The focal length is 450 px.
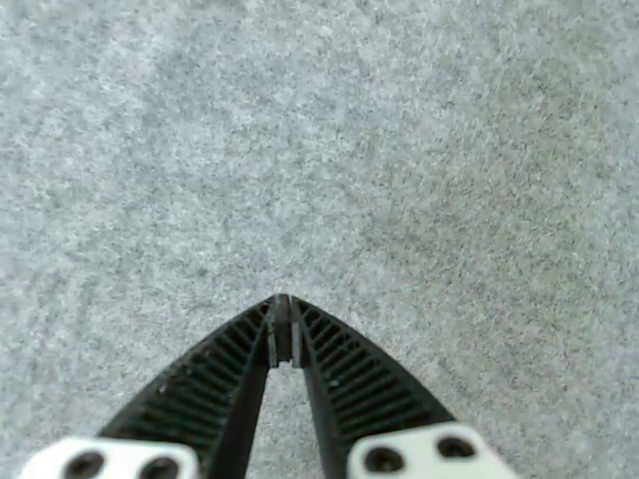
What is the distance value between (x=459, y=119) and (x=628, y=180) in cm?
8.0

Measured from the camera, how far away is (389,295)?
0.20 metres

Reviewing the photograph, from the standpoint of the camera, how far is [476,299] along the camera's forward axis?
0.20 metres

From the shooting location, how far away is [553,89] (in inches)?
7.77

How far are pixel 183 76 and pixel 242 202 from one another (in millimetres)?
56

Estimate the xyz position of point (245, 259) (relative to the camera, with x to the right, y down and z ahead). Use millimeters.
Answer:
(-27, 12, 197)

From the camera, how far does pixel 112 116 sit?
7.33 inches

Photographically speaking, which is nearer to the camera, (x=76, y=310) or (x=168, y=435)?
(x=168, y=435)

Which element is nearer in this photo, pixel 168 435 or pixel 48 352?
pixel 168 435

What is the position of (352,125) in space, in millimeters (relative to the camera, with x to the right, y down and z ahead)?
(19, -46, 196)

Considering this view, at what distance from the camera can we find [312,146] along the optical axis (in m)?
0.20

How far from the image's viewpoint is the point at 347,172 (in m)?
0.20

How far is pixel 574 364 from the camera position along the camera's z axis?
0.21m

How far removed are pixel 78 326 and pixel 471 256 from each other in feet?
0.56

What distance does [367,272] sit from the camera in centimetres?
20.2

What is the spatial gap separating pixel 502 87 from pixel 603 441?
0.17 meters

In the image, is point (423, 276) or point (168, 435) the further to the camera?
point (423, 276)

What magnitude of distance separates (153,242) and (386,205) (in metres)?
0.10

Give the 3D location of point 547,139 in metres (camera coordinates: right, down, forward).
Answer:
(0.105, -0.041, 0.199)

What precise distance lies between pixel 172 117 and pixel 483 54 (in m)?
0.13

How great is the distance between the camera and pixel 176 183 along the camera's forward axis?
7.50 inches
